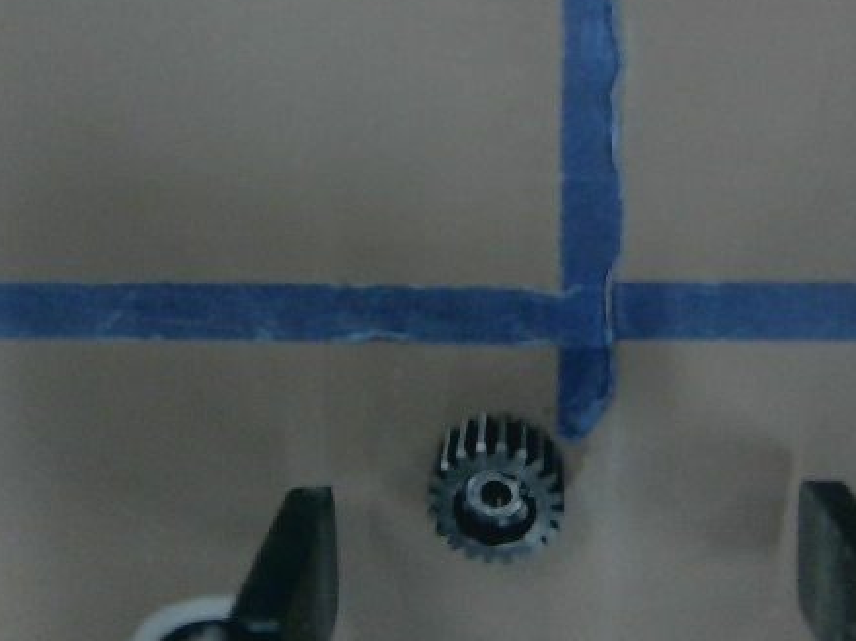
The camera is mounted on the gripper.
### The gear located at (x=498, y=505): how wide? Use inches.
0.8 inches.

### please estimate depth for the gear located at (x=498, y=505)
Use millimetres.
148 millimetres.

